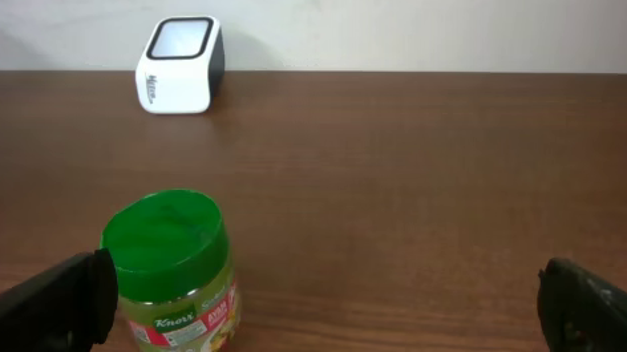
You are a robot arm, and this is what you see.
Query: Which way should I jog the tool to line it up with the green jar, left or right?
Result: left
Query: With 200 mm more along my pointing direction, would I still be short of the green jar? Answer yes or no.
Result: no
